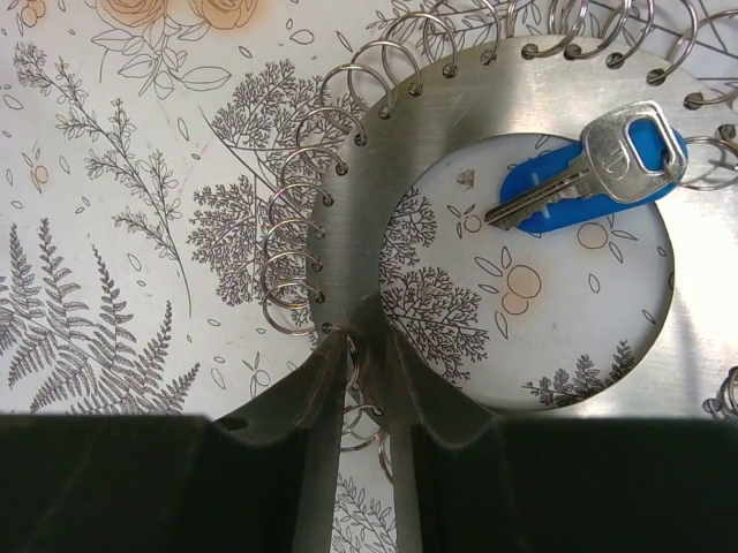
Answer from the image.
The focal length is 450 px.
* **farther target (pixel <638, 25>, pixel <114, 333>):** Pixel <114, 333>.
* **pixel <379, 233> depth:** 6 inches.
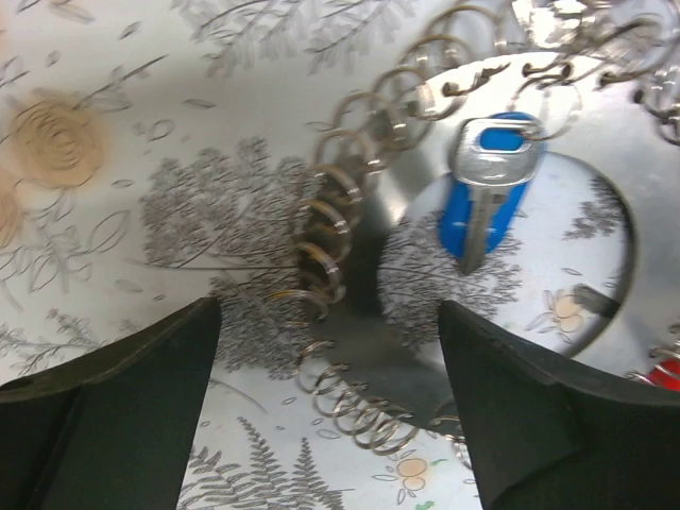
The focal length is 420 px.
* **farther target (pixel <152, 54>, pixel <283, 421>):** Pixel <283, 421>.
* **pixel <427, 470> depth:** 7 inches.
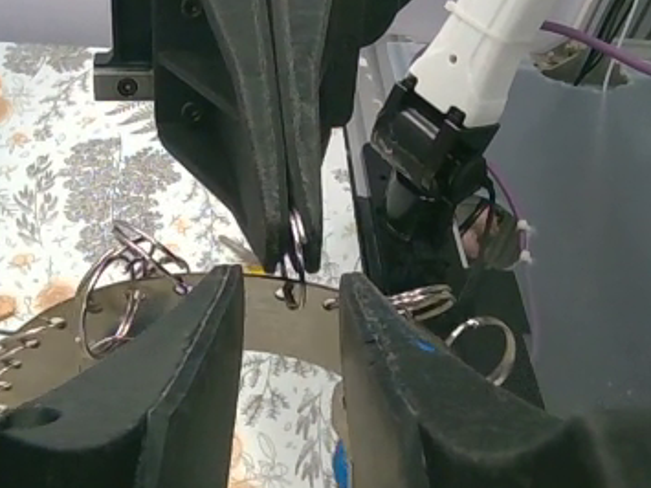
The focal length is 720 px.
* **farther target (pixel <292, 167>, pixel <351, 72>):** Pixel <351, 72>.
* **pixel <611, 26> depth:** 31 inches.
